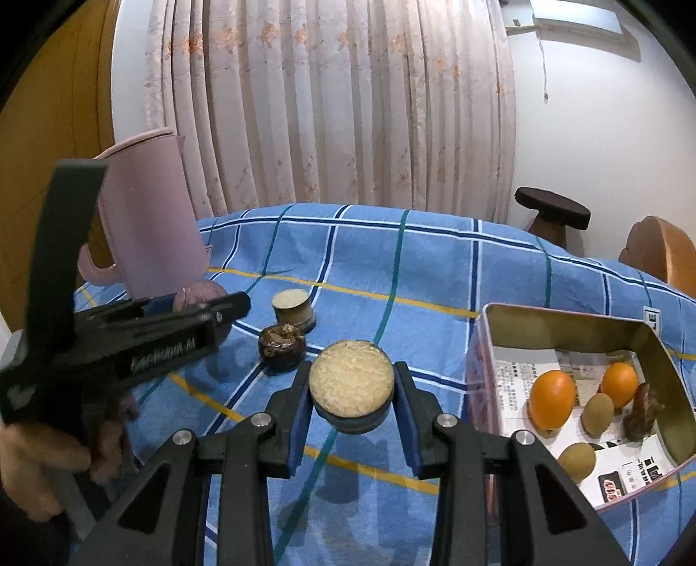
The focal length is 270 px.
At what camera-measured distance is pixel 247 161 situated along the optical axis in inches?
31.29

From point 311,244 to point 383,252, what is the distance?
0.276 ft

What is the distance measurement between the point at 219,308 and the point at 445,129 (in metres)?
1.610

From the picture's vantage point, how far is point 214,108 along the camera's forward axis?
2.110ft

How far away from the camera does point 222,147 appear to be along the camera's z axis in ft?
2.415

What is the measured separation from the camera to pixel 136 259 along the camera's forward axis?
0.250m

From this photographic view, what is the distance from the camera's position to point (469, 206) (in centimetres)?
171.6

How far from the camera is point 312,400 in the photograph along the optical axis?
0.340ft

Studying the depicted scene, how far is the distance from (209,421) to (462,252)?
0.855 feet

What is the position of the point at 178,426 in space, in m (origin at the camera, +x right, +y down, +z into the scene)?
(-0.125, 0.092, 0.147)

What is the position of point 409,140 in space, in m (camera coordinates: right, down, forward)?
(0.288, -0.773, 1.113)

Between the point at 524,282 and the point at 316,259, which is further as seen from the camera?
the point at 316,259

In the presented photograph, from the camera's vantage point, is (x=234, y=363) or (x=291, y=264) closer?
(x=234, y=363)

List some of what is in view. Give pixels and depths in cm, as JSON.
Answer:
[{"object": "open tin box", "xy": [566, 320], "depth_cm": 16.1}, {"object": "dark round fruit", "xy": [281, 344], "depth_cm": 19.2}, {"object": "dark stool", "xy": [553, 213], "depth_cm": 133.3}]

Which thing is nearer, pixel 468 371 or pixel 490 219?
pixel 468 371

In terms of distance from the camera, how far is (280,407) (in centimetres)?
8.5

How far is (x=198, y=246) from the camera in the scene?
323mm

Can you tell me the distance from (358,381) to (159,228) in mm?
304
